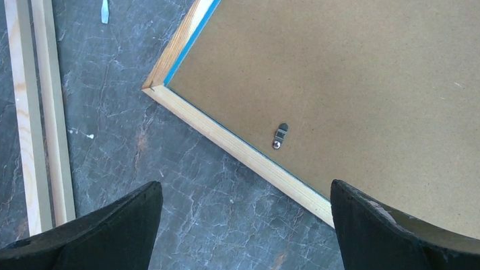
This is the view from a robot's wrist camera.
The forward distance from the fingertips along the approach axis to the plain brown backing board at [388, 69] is 0.119 meters.
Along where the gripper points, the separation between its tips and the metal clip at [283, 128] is 0.093 meters.
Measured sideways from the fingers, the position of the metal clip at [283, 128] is 0.032 meters right.
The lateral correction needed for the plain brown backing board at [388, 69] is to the right.
